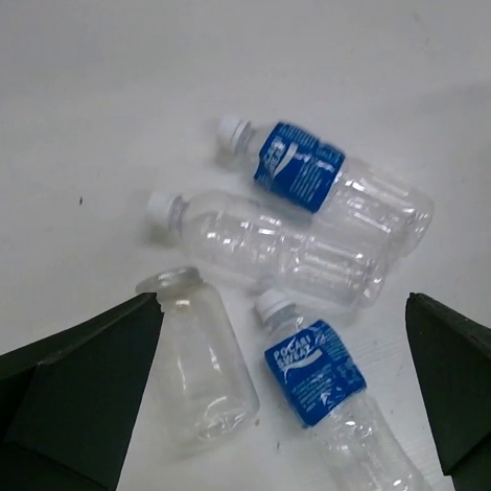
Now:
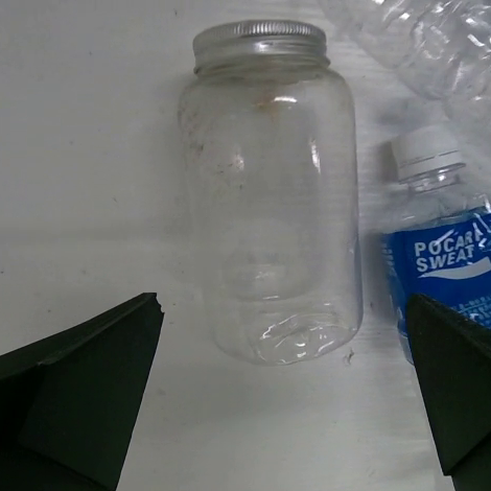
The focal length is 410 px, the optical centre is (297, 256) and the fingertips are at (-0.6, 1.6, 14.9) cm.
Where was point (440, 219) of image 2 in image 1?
[287, 336]
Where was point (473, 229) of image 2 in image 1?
[305, 335]
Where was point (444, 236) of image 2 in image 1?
[289, 344]
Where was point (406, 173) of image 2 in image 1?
[265, 319]
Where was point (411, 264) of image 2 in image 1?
[275, 365]
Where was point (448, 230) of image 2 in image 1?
[291, 340]
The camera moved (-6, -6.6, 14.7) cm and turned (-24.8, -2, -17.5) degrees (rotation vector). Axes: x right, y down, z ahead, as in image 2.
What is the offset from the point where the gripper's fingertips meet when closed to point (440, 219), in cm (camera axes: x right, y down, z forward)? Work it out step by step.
In image 1: (287, 336)
Lens distortion: small
Without the rotation = (287, 336) rotated by (24.8, 2, 17.5) degrees = (305, 154)
Parallax in x = 305 − 440 = -135 px
Pixels from centre = 305 − 297 = 8 px
Depth = (focal length × move right − pixels from centre × move ahead) / parallax = (410 × (-6) − 8 × 14.7) / (-135) = (-2460 − 117.6) / (-135) = -2577.6 / (-135) = 19.1 cm
Right of the camera = (x − centre x) × depth / focal length = (440 − 297) × 19.1 / 410 = 6.7 cm
Down from the camera = (y − centre y) × depth / focal length = (219 − 256) × 19.1 / 410 = -1.7 cm
Offset = (right, down, depth) − fingertips = (6.7, -1.7, 19.1) − (-0.6, 1.6, 14.9) = (7.3, -3.3, 4.2) cm
Would the fingertips close on that exact spot? no
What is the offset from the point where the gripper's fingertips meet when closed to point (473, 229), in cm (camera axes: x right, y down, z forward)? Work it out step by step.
In image 1: (305, 335)
Lens distortion: small
Without the rotation = (305, 335) rotated by (24.8, 2, 17.5) degrees = (323, 158)
Parallax in x = 323 − 473 = -150 px
Pixels from centre = 323 − 297 = 26 px
Depth = (focal length × move right − pixels from centre × move ahead) / parallax = (410 × (-6) − 26 × 14.7) / (-150) = (-2460 − 382.2) / (-150) = -2842.2 / (-150) = 18.9 cm
Right of the camera = (x − centre x) × depth / focal length = (473 − 297) × 18.9 / 410 = 8.1 cm
Down from the camera = (y − centre y) × depth / focal length = (229 − 256) × 18.9 / 410 = -1.2 cm
Offset = (right, down, depth) − fingertips = (8.1, -1.2, 18.9) − (-0.6, 1.6, 14.9) = (8.7, -2.8, 4.0) cm
Would the fingertips close on that exact spot? no
